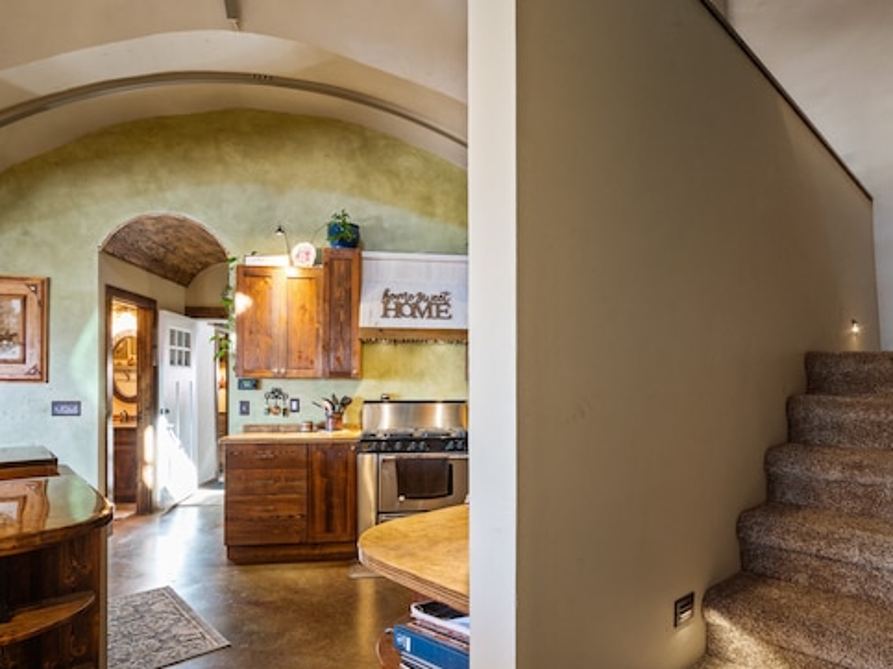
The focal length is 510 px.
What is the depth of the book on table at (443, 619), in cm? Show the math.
Endpoints: (410, 605), (470, 629)
Physical size ~ 17.2 cm
Size in the image = sqrt((470 - 410)**2 + (629 - 605)**2) = 65 px
Depth = focal length * physical size / size in the image = 510 * 17.2 / 65 = 135.0 cm
